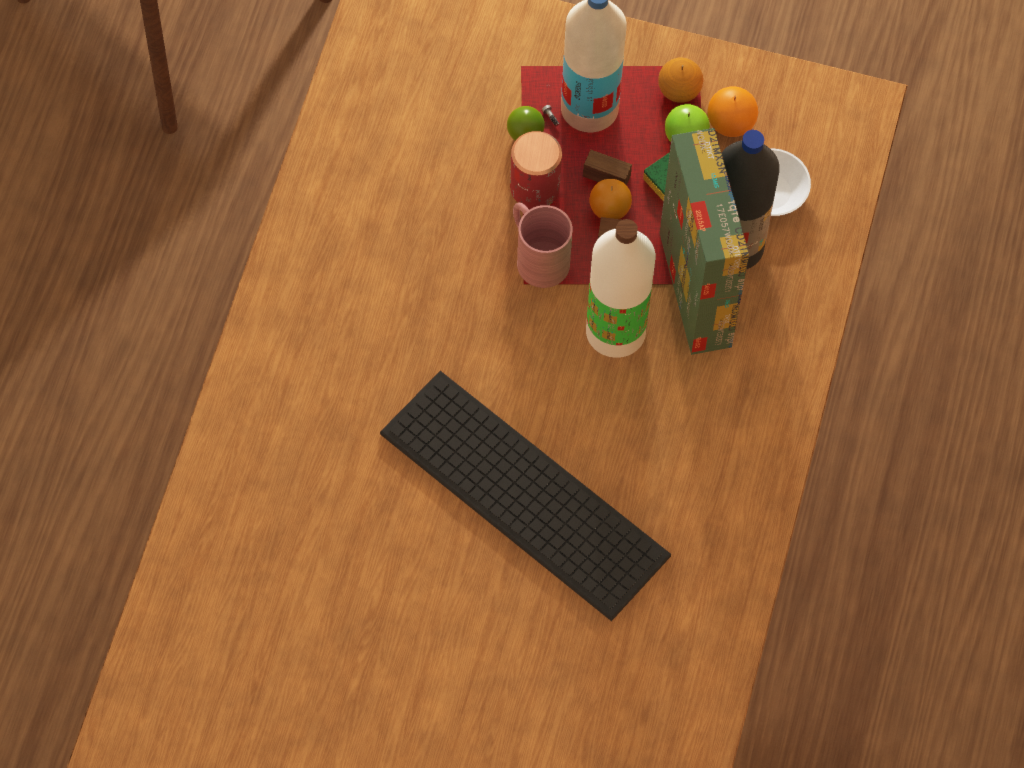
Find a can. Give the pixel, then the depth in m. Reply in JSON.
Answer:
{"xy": [535, 169], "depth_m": 4.413}

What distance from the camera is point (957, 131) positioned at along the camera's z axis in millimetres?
5311

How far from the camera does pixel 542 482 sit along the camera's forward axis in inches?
169.39

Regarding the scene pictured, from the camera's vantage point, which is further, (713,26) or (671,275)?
(713,26)

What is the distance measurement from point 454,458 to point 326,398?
0.695 ft

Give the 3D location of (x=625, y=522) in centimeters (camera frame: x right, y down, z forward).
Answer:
(16.0, 19.6, 428.1)

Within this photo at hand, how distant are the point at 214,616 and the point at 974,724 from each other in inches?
52.14

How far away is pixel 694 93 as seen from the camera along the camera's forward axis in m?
4.557

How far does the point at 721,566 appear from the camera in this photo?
168.11 inches

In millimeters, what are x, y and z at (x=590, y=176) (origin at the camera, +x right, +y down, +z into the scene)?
(117, -310, 4525)

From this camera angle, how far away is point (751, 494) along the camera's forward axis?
170.02 inches

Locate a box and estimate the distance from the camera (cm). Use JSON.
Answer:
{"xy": [703, 241], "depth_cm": 416.3}

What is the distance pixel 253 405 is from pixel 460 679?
0.514m

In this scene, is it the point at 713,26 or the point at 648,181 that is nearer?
the point at 648,181

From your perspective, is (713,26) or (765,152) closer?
(765,152)

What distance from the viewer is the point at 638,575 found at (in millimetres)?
4244

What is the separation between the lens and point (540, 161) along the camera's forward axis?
441.9 centimetres

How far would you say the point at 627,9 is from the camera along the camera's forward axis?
5409mm

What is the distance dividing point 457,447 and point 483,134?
527 mm
